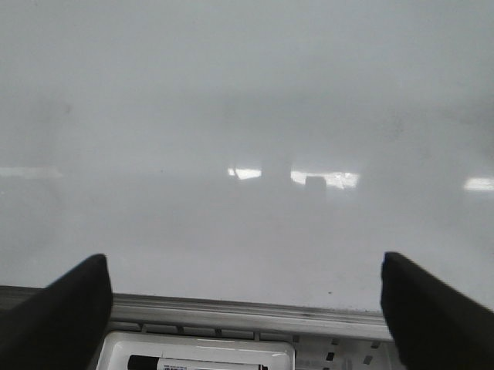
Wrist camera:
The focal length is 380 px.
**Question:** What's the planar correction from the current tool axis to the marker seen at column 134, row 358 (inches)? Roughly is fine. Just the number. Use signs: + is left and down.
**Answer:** +5, +10

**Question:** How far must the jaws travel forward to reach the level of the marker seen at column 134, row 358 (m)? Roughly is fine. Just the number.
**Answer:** 0.21

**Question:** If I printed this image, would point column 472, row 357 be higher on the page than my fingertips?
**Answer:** no

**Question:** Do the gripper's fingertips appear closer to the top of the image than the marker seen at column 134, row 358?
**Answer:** yes

